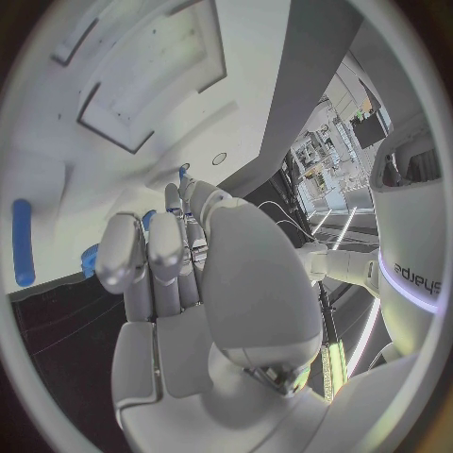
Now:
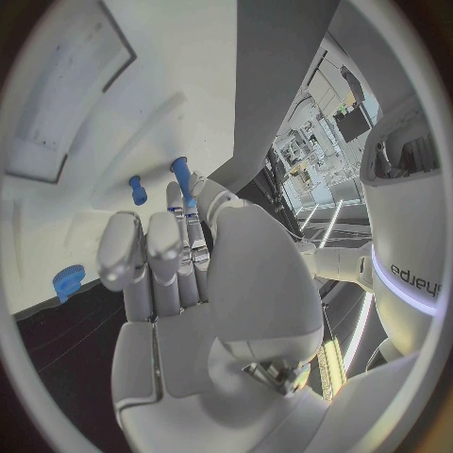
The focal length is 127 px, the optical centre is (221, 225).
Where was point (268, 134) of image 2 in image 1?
[289, 138]
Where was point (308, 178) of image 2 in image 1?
[322, 182]
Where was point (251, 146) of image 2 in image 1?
[274, 148]
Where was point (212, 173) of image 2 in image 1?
[238, 170]
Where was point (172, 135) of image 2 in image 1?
[221, 133]
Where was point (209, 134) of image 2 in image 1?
[246, 135]
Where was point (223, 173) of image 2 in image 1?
[245, 171]
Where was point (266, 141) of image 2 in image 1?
[287, 144]
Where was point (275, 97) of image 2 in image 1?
[299, 108]
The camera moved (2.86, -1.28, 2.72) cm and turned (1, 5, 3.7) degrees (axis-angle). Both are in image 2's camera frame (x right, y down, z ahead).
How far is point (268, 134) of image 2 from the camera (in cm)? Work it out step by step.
Match in image 1: (289, 138)
Lens distortion: too large to triangulate
Depth ≈ 25.8 cm
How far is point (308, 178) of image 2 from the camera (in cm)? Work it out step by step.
Match in image 1: (322, 182)
Lens distortion: too large to triangulate
Depth ≈ 287.9 cm
